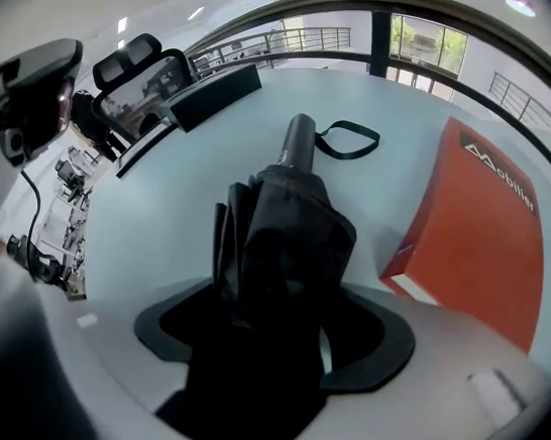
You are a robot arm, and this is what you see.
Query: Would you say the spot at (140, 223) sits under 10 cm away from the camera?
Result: No.
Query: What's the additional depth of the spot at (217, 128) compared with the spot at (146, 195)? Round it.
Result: 4 cm.
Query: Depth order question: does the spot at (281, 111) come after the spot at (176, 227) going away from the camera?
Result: Yes.
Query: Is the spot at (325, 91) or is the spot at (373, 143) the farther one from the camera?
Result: The spot at (325, 91).
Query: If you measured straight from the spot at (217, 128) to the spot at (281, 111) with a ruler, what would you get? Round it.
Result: 13 cm.
